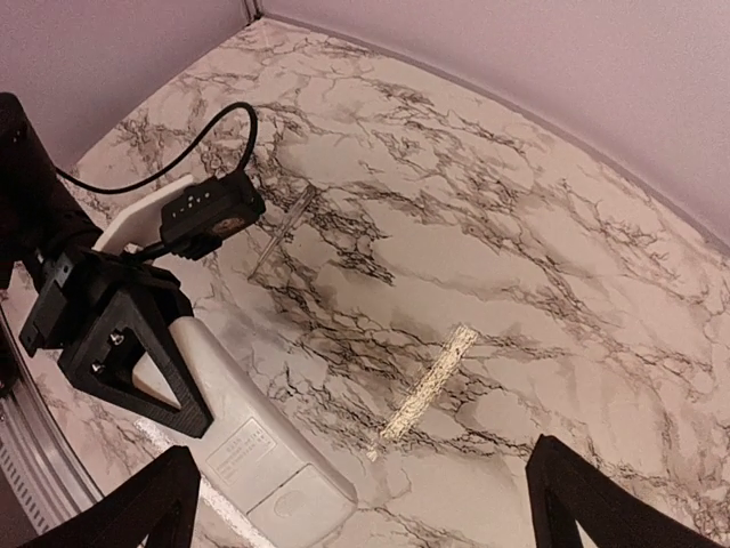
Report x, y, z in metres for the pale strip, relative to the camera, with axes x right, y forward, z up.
(0.068, 0.354, -0.104)

